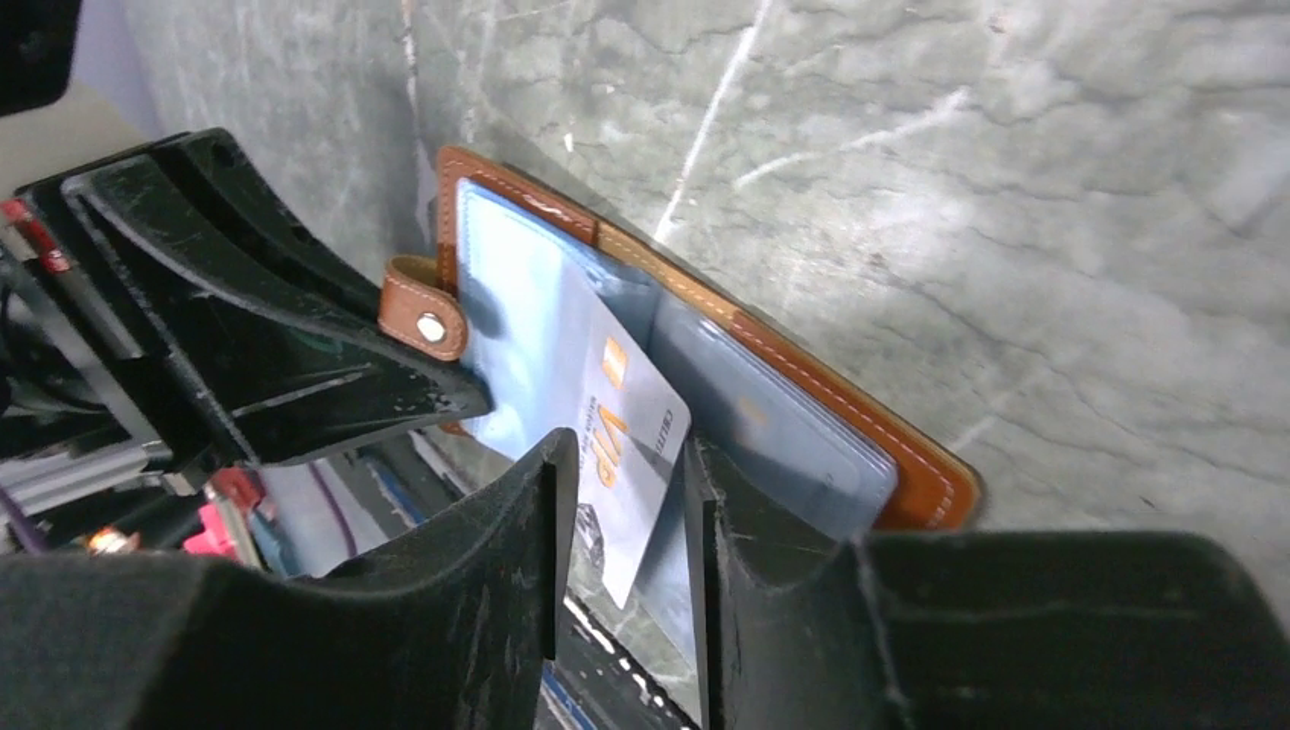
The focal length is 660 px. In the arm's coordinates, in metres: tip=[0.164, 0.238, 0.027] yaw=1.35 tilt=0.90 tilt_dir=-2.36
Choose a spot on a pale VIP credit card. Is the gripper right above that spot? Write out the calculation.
Pale VIP credit card: pixel (633, 414)
Where the gripper would land: (650, 435)
Offset right in the picture ≈ -0.006 m
Offset up in the picture ≈ 0.003 m
Picture right, in the arm's axes = (cos(yaw), sin(yaw)) = (cos(1.35), sin(1.35)) = (0.219, 0.976)
Picture up, in the arm's axes = (-sin(yaw), cos(yaw)) = (-0.976, 0.219)
Move = offset right * picture right + offset up * picture up = -0.006 * (0.219, 0.976) + 0.003 * (-0.976, 0.219) = (-0.004, -0.005) m
Target = tip + move = (0.164, 0.238) + (-0.004, -0.005) = (0.160, 0.233) m
Distance to move = sqrt((-0.004)^2 + (-0.005)^2) = 0.006 m
Lined up (within 0.02 m)? 0.006 < 0.02, so yes
